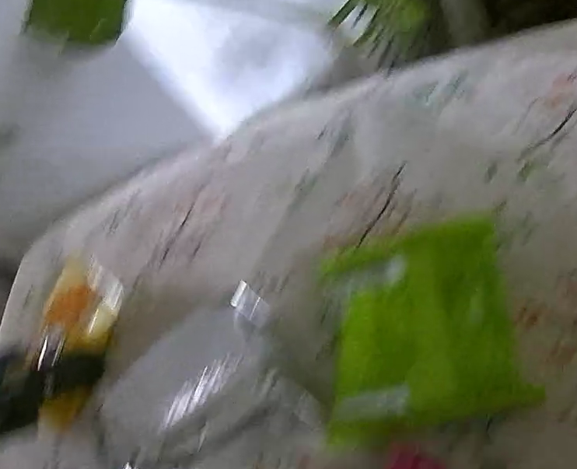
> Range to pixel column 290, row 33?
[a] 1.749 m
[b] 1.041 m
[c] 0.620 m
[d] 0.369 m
d
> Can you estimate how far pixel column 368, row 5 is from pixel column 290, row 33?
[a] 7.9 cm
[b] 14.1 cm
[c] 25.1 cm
b
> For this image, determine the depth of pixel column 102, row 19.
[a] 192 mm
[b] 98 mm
a
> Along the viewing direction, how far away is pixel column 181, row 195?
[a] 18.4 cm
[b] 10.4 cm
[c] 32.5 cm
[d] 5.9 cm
c
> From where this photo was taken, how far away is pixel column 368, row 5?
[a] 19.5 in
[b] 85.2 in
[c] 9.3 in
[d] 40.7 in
c
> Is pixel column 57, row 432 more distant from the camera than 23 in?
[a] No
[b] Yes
a
